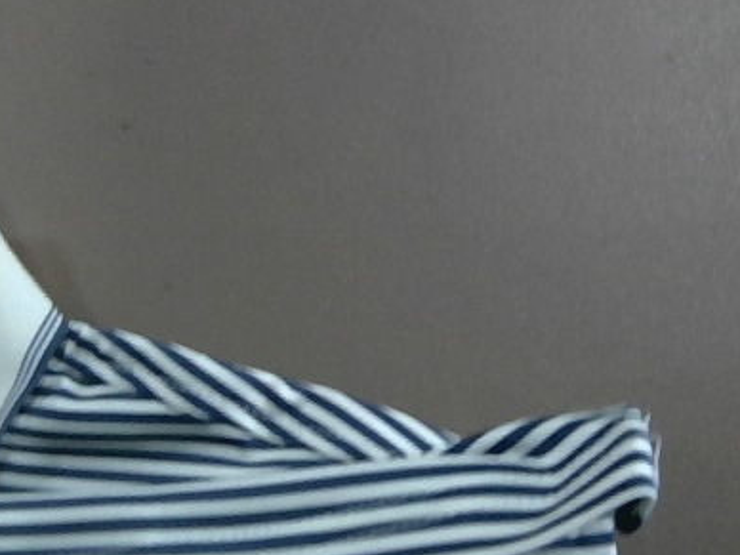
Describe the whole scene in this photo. A piece of navy and white fabric lies along the bottom of the view, with folds and a curled end on the right. A plain white section joins it at the left edge. The rest of the view is a plain, dull brownish-grey surface.
I'm checking: the point near 340,502 further than 0.5 m from the camera? (yes/no) No.
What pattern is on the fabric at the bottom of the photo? Navy and white stripes
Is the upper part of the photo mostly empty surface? Yes, the upper part shows mostly bare surface.
